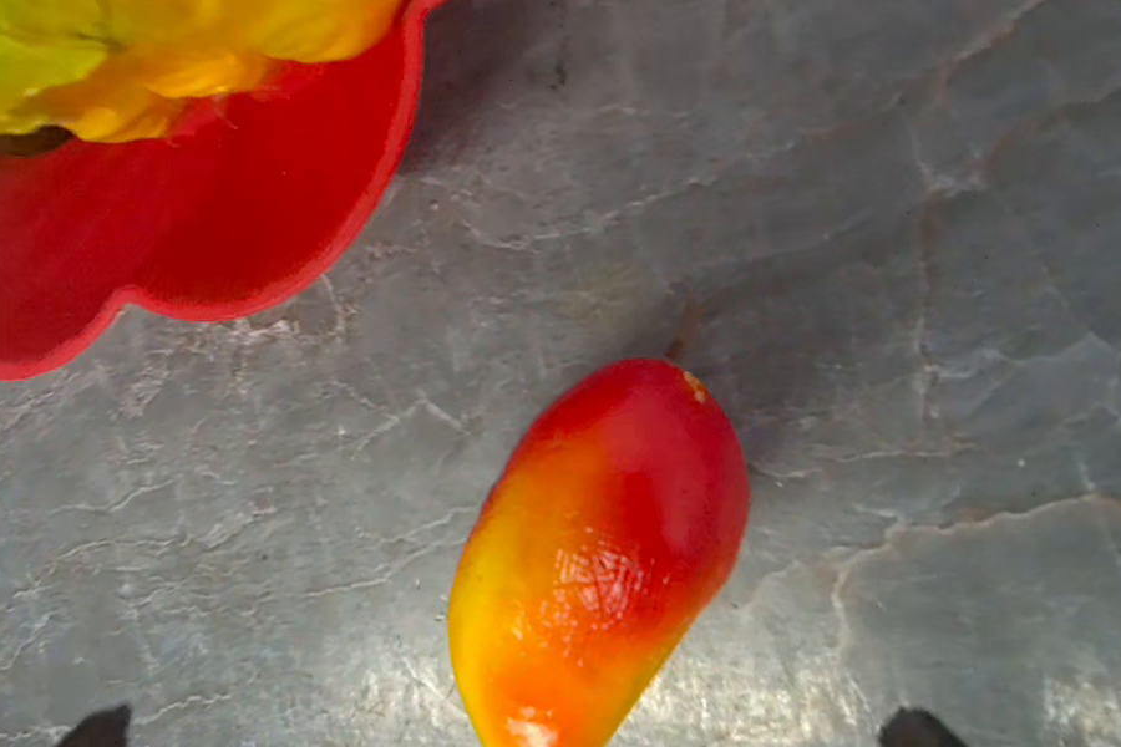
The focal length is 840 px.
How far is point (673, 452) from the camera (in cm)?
15.1
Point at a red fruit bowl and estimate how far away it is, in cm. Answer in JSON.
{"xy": [207, 223], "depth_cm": 19.8}
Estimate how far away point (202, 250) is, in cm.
18.9
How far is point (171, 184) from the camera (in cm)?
22.2
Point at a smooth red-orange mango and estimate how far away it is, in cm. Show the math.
Pixel: (605, 539)
Edges: (470, 719), (709, 394)
Size in the image = √((709 − 470)² + (719 − 394)²) = 403 px
True size ≈ 7.6 cm
Distance from the camera = focal length × true size / size in the image = 840 × 7.6 / 403 = 15.8 cm
